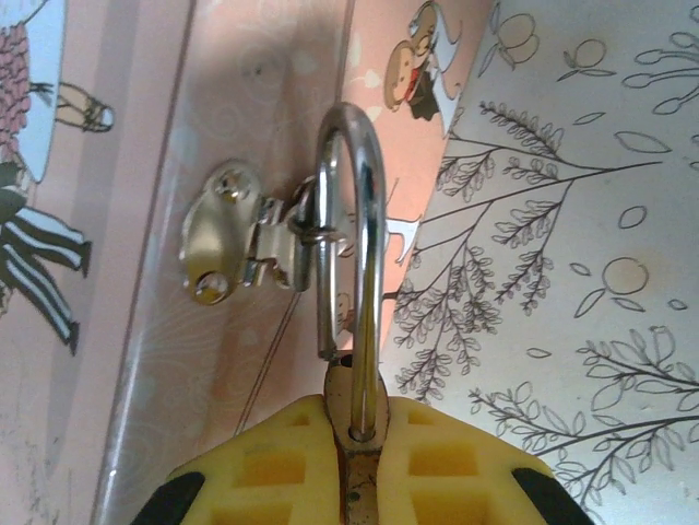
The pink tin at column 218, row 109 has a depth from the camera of 0.057m.
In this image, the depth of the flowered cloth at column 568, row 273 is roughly 0.107m.
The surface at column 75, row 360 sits 0.073m from the camera.
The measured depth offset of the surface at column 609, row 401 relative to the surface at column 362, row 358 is 0.030m.
